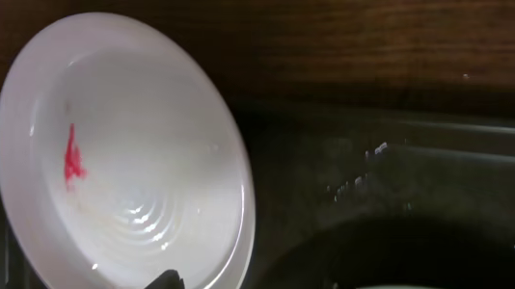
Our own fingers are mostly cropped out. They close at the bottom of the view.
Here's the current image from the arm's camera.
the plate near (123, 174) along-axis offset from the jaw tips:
11 cm
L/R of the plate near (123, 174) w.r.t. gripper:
Left
